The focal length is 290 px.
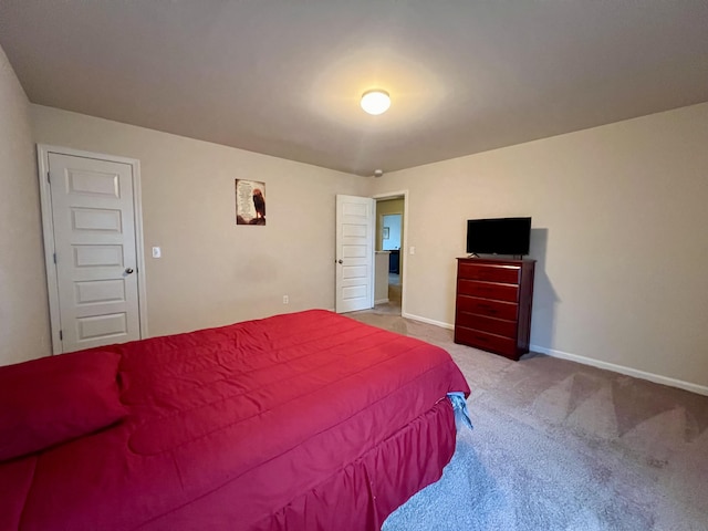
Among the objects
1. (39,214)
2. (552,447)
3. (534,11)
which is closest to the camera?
(534,11)

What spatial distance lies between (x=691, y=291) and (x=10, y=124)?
17.4 ft

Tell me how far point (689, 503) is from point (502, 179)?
9.99 feet

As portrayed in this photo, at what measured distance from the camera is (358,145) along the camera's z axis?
3439 millimetres

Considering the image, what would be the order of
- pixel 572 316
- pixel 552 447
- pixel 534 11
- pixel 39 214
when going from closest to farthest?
pixel 534 11, pixel 552 447, pixel 39 214, pixel 572 316

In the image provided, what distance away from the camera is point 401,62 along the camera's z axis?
1853mm

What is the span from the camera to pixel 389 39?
164 centimetres

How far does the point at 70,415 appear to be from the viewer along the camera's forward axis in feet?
2.97

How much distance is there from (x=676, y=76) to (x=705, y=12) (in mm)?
705

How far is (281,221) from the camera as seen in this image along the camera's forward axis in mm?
4082

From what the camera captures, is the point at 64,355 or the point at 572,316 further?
the point at 572,316

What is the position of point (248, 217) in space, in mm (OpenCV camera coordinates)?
(-1392, -634, 3764)

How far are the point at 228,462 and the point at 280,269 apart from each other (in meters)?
3.37

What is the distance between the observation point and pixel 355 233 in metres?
4.85

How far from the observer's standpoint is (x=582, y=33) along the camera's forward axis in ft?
5.14

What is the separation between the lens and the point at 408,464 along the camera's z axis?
4.48 feet

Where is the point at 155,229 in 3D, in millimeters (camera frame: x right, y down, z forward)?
(-2165, -392, 3113)

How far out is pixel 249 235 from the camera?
380 centimetres

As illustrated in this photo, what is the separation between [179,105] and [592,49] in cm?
303

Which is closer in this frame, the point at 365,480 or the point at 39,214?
the point at 365,480

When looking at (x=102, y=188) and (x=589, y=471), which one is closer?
(x=589, y=471)

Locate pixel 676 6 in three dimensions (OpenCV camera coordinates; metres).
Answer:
(1.56, -1.25, 1.38)

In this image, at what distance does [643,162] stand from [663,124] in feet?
1.02
